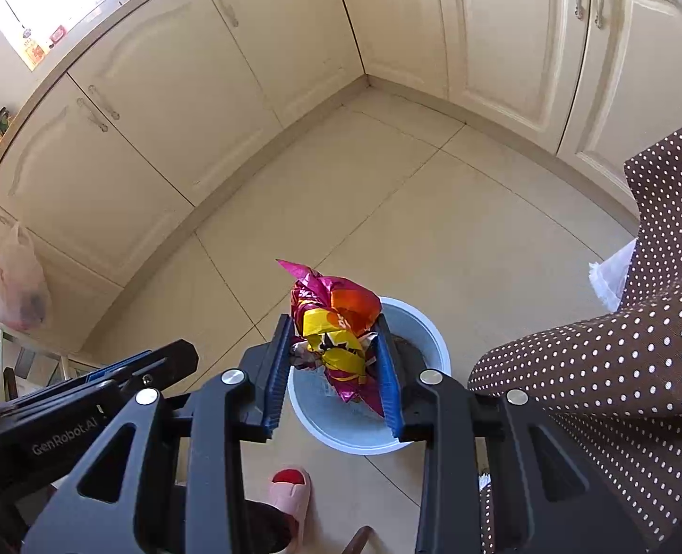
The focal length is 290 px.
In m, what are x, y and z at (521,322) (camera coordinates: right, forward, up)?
(0.430, 0.596, -0.119)

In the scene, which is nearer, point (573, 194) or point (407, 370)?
point (407, 370)

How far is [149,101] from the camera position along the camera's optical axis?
55.4cm

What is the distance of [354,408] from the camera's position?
0.612 metres

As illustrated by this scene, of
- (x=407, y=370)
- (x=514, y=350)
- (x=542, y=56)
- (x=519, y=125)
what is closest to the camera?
(x=407, y=370)

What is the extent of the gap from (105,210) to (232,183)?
46.8cm

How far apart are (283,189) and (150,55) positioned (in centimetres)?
62.3

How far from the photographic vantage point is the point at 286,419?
0.656m

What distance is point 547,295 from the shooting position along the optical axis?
1.957 ft

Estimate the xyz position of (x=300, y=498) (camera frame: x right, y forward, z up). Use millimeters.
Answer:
(-86, 517, -508)

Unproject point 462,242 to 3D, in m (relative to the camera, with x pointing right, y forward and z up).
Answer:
(0.317, 0.710, 0.084)

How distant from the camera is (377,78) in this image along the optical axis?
3.194 ft

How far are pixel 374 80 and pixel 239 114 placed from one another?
595mm

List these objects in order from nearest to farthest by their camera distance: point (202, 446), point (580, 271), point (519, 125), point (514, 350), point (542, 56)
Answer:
point (202, 446) → point (514, 350) → point (542, 56) → point (580, 271) → point (519, 125)

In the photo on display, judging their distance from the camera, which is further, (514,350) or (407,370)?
(514,350)

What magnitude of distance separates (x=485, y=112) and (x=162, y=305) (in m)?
1.265

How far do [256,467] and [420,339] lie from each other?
543mm

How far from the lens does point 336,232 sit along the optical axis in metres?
0.821

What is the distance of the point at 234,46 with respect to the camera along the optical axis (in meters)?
0.599

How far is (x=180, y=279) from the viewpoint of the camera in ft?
2.998

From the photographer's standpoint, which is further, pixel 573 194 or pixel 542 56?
pixel 573 194

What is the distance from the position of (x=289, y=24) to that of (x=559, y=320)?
1.143m

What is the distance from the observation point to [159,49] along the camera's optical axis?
1.533 feet
